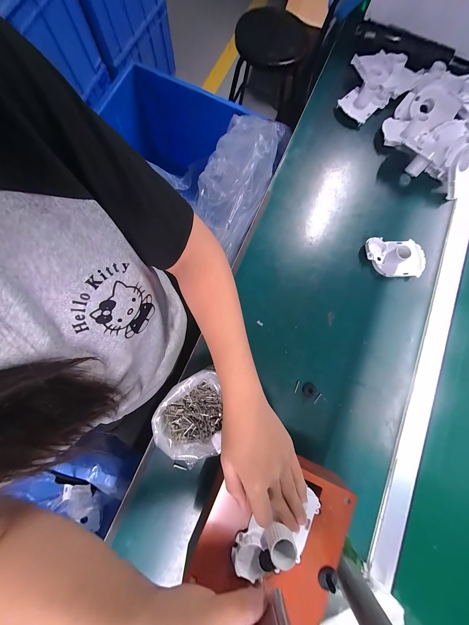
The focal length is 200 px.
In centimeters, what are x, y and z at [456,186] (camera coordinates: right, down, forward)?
(40.7, -23.0, 36.8)

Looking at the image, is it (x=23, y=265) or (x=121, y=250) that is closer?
(x=23, y=265)

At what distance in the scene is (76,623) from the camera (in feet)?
0.589

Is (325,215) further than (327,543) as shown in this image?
Yes

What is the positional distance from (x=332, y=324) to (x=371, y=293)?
0.094 metres

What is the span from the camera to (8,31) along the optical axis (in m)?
0.123

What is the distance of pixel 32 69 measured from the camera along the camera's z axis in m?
0.126

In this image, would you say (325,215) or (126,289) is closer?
(126,289)

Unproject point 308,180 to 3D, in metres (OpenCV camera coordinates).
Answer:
(0.146, -0.260, 0.395)

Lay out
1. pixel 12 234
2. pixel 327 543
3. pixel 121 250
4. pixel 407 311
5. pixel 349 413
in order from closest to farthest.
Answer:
pixel 12 234
pixel 121 250
pixel 327 543
pixel 349 413
pixel 407 311

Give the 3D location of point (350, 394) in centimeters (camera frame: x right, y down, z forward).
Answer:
(18.5, 13.2, 32.2)

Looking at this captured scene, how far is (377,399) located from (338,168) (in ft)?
1.409

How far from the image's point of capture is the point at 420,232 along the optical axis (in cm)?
38.0

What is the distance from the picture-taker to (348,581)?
0.719 feet

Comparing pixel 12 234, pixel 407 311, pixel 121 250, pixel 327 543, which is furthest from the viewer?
pixel 407 311

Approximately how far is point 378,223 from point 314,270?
0.517 ft

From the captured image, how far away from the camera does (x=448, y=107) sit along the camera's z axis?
36.7 centimetres

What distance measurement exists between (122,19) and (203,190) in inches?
44.29

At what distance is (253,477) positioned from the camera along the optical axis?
190 mm

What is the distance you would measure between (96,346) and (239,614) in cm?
27.8

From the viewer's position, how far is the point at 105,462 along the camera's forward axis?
0.436m

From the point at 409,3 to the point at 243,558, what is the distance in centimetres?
89.4

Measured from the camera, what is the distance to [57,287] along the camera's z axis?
0.578 feet
